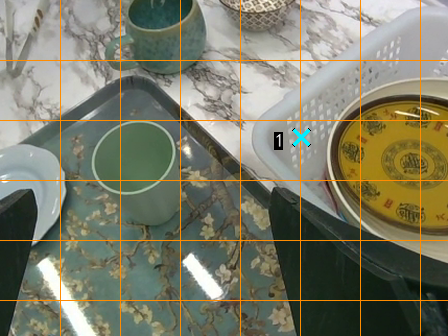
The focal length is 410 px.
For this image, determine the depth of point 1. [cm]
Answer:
~41.8 centimeters
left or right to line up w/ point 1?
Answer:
right
